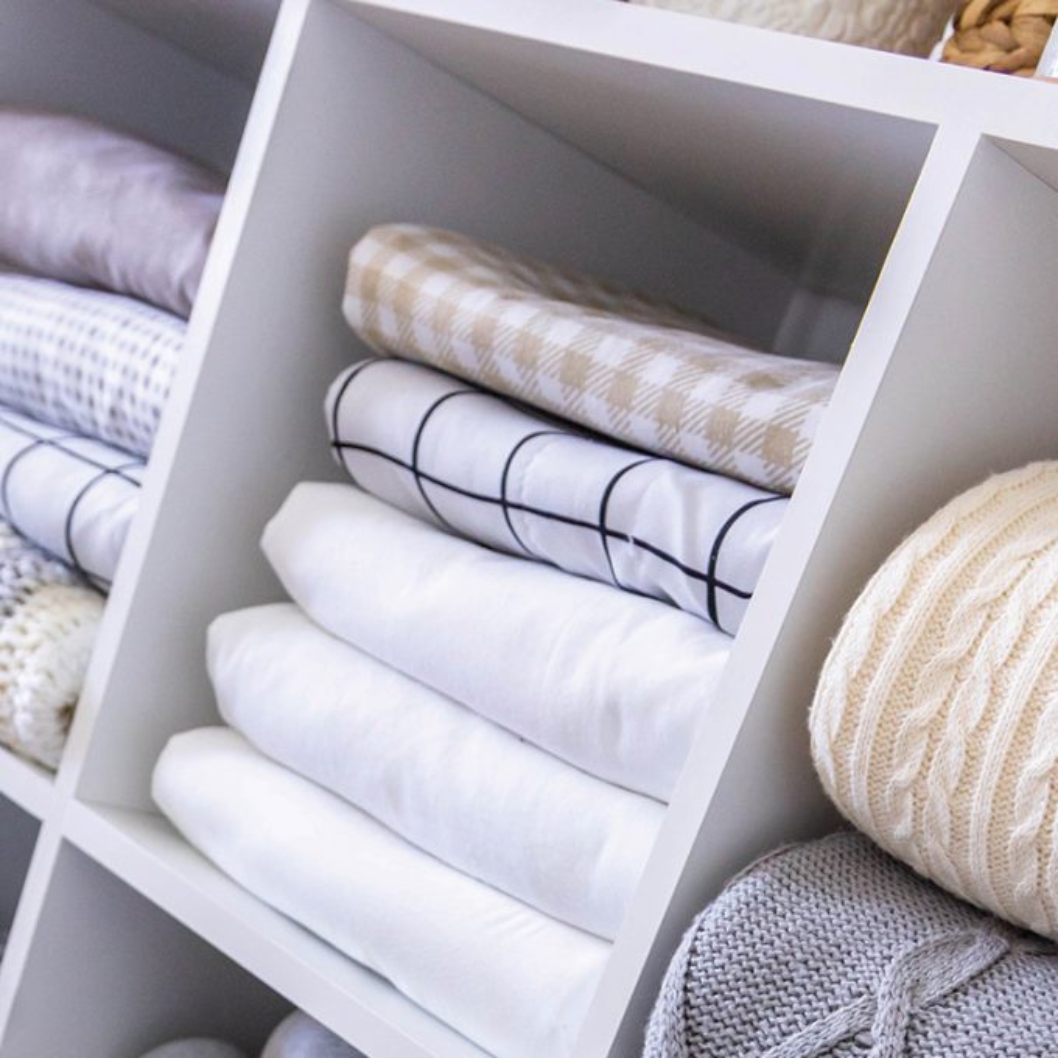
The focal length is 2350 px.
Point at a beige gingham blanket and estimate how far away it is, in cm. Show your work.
Pixel: (585, 350)
Edge pixels: (352, 266), (814, 434)
Span in the image = sqrt((814 - 352)^2 + (434 - 266)^2) = 492 px
Actual span ≈ 26.3 cm
Distance = focal length * actual span / span in the image = 2350 * 26.3 / 492 = 125.6 cm
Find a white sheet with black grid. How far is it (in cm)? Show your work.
Pixel: (551, 490)
Edge pixels: (327, 403), (763, 565)
Span in the image = sqrt((763 - 327)^2 + (565 - 403)^2) = 465 px
Actual span ≈ 24.7 cm
Distance = focal length * actual span / span in the image = 2350 * 24.7 / 465 = 124.8 cm
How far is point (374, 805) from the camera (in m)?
1.288
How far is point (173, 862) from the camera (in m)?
1.347
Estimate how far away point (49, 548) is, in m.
1.465
